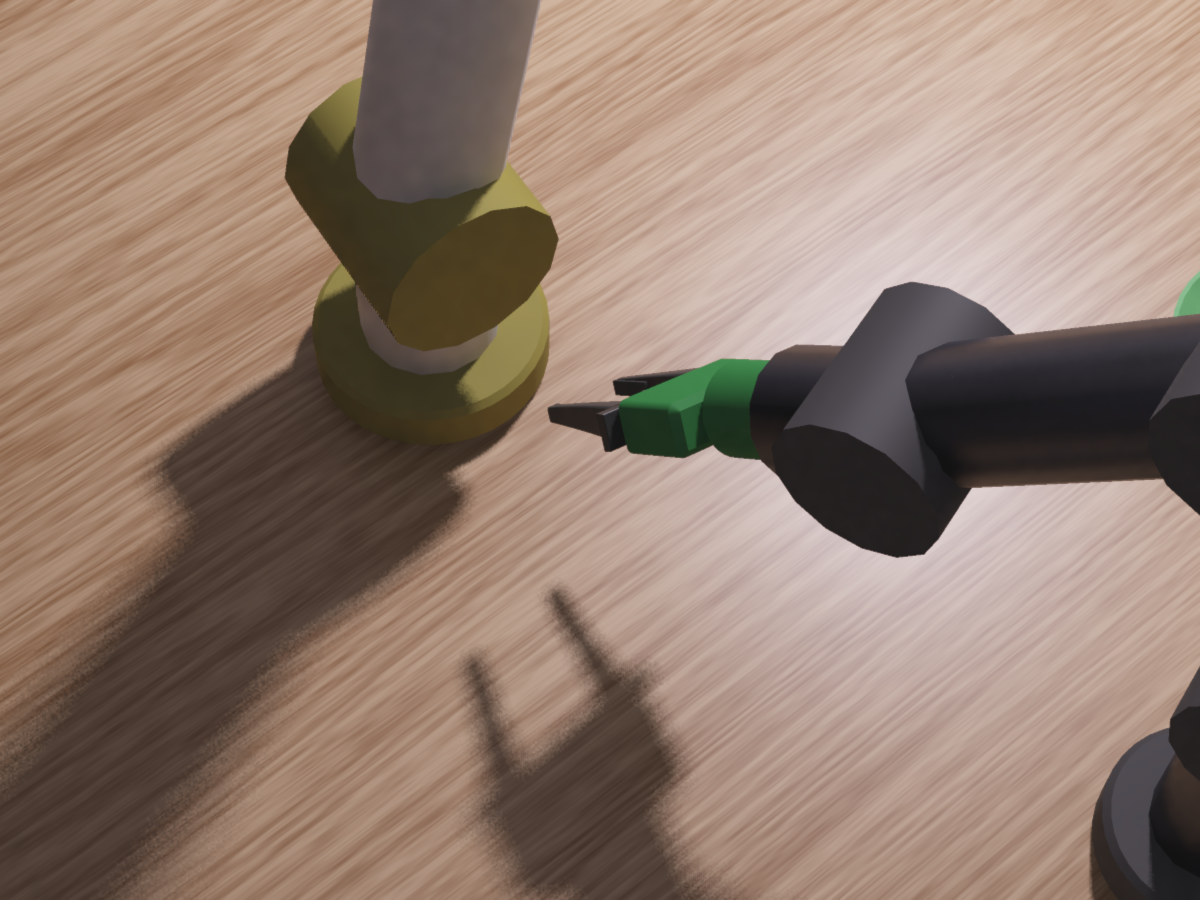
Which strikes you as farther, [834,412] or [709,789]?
[709,789]

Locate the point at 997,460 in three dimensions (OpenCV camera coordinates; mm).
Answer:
(173, 5, 953)

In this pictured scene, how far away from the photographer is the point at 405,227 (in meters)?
1.172

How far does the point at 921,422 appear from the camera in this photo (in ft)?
3.199

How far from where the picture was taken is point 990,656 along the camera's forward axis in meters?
1.250

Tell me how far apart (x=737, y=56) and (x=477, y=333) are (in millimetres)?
349

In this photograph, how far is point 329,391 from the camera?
4.351 feet

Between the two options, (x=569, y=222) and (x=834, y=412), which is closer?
(x=834, y=412)

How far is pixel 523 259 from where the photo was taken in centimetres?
122.3

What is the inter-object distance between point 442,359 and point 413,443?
5.7cm

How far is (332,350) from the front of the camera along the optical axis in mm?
1313

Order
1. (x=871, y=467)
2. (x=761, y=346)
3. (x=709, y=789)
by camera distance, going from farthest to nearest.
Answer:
1. (x=761, y=346)
2. (x=709, y=789)
3. (x=871, y=467)

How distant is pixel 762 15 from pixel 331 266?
357mm

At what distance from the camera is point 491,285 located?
122.4 cm

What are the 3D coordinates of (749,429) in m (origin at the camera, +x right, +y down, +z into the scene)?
(0.073, -0.010, 1.074)

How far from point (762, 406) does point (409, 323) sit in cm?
24.5

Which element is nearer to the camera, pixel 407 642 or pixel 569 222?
pixel 407 642

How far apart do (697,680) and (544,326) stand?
0.240 meters

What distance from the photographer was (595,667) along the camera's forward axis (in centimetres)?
124.3

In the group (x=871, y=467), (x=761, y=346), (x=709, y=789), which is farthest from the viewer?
(x=761, y=346)

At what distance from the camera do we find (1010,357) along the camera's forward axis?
0.947 metres

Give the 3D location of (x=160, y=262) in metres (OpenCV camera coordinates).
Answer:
(-0.279, -0.119, 1.389)

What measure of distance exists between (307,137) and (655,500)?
0.968ft
